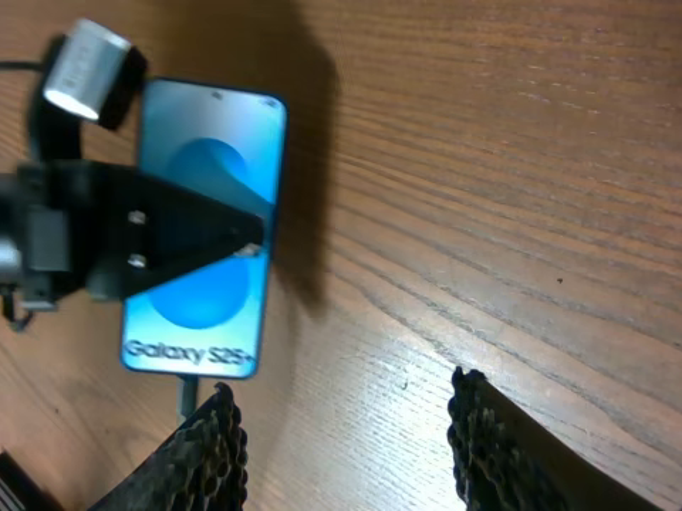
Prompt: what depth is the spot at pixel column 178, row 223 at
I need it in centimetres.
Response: The depth is 22.3 cm.

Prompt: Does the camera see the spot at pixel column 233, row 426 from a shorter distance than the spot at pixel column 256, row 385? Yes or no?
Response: Yes.

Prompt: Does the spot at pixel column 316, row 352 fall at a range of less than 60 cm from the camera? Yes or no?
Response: Yes.

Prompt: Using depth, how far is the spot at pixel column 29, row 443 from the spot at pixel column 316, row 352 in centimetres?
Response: Somewhere around 46.7 cm.

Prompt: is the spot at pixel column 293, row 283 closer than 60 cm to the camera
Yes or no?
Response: Yes.

